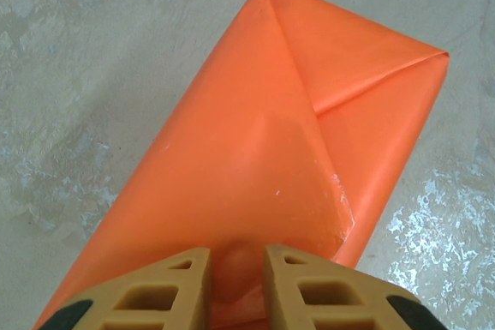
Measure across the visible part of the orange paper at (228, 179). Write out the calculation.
Physical size ≈ 6.8 cm
Opposite edges: (159, 134), (355, 263)
Size in pixels = √((355 - 159)² + (263 - 134)²) = 235 px
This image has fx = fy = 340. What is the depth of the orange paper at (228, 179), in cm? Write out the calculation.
Distance from the camera = focal length · physical size / size in pixels = 340 · 6.8 / 235 = 9.8 cm
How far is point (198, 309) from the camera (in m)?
0.067
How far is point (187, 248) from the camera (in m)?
0.090
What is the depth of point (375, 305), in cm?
6.0
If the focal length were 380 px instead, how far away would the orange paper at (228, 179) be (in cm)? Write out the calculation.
Distance from the camera = focal length · physical size / size in pixels = 380 · 6.8 / 235 = 11.0 cm
